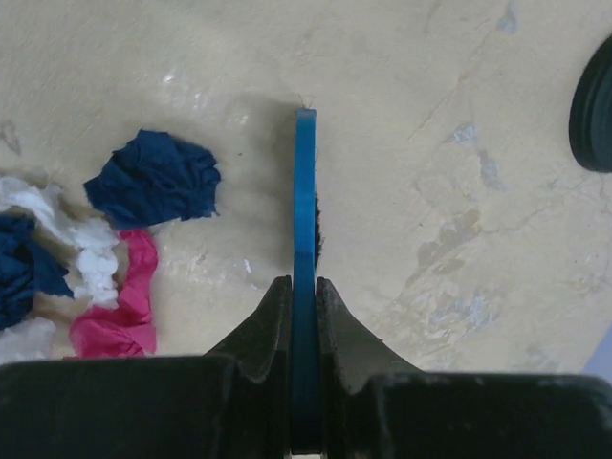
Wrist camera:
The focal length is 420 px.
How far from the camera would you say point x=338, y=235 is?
Roughly 25.4 cm.
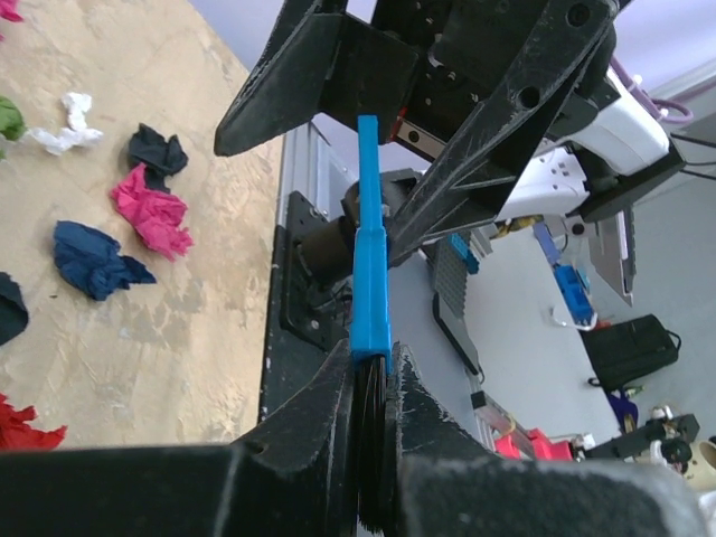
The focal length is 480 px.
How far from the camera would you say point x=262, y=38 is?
Roughly 64.1 cm.
